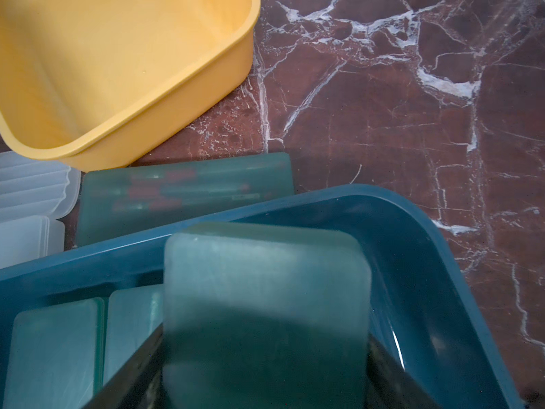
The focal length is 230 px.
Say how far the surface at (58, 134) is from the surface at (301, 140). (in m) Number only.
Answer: 0.251
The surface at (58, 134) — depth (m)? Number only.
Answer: 0.220
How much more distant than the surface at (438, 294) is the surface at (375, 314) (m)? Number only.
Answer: 0.046
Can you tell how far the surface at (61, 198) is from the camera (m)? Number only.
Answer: 0.212
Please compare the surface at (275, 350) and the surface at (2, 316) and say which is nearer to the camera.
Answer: surface at (275, 350)
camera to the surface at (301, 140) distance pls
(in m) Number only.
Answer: 0.248
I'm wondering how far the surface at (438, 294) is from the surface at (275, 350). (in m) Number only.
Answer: 0.131
